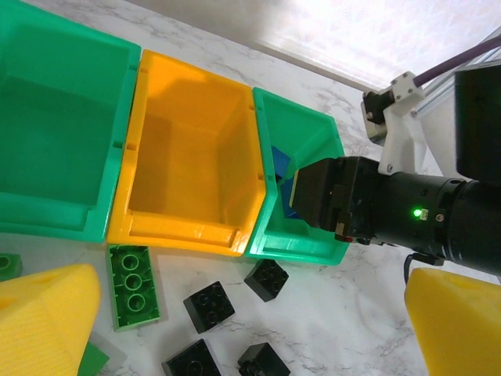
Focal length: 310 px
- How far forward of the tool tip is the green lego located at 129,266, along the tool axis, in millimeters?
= 115
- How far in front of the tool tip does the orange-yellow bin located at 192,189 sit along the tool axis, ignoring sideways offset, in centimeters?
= 21.6
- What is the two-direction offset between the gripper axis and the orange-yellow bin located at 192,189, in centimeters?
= left 6.6; down 9.3
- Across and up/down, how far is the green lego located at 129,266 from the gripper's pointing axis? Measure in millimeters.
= left 101; down 107
